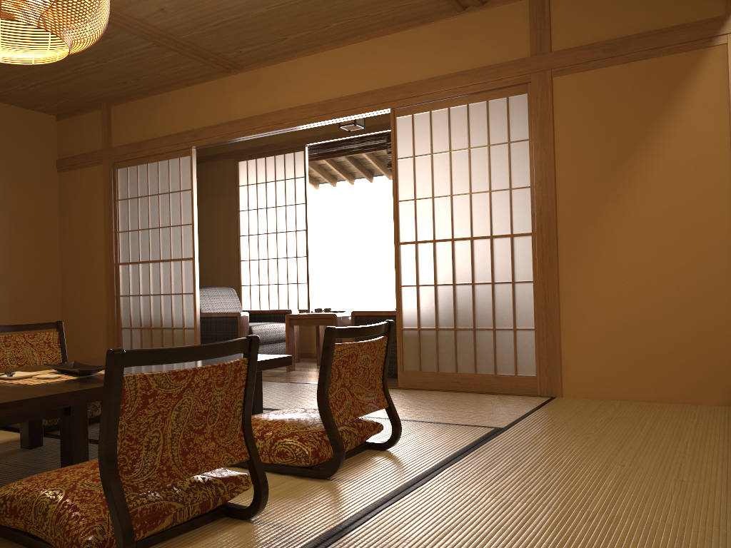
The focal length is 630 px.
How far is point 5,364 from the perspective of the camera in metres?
3.59

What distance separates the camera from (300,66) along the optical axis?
4.77m

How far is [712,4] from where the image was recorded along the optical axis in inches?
134

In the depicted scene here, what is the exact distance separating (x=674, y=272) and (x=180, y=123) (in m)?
4.02

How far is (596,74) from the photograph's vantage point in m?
3.71

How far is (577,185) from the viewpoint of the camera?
12.4ft

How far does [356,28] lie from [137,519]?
369cm

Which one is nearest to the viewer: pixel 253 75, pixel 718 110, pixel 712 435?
pixel 712 435

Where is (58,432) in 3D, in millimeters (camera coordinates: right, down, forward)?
(-1549, 738, 3198)

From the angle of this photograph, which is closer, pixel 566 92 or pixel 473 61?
pixel 566 92

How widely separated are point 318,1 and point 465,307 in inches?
153

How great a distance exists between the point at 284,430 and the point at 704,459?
1584 millimetres

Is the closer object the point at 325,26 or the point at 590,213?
the point at 590,213

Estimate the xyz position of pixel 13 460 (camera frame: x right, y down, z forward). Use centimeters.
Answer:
(-148, 73, 266)

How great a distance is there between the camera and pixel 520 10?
393cm

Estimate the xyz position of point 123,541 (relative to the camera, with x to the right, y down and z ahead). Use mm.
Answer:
(-556, 584, 1452)

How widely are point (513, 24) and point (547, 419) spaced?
2.43 meters

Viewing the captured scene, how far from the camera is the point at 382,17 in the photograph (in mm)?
4226

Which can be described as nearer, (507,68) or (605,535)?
(605,535)

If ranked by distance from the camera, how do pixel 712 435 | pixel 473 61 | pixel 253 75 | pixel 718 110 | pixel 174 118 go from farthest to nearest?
pixel 174 118 → pixel 253 75 → pixel 473 61 → pixel 718 110 → pixel 712 435

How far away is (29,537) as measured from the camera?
1693 millimetres

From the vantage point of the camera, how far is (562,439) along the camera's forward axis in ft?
9.04

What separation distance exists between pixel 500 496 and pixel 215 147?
6283 mm
